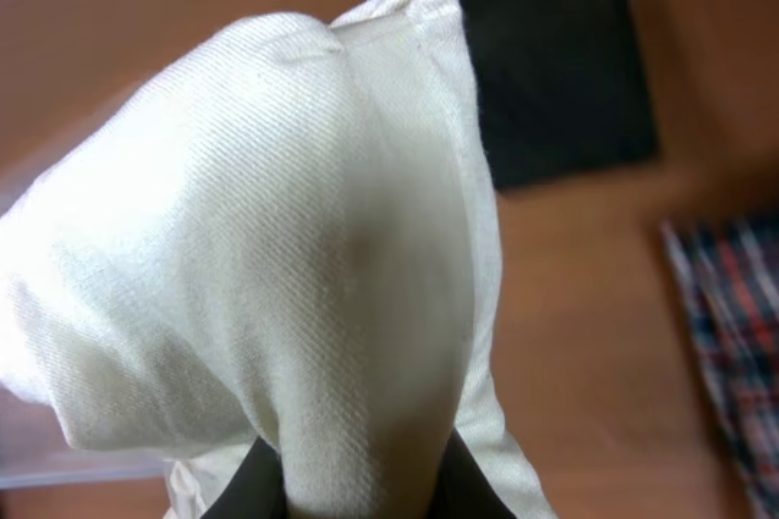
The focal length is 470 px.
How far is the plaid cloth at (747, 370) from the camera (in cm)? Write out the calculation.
Real size ≈ 15.5 cm
Edges: (747, 218), (747, 488)
Apparent size = 488 - 218 = 270 px
Depth = focal length × real size / apparent size = 470 × 15.5 / 270 = 27.0 cm
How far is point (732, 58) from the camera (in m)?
0.298
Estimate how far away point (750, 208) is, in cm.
29.0
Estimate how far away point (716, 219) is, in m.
0.298
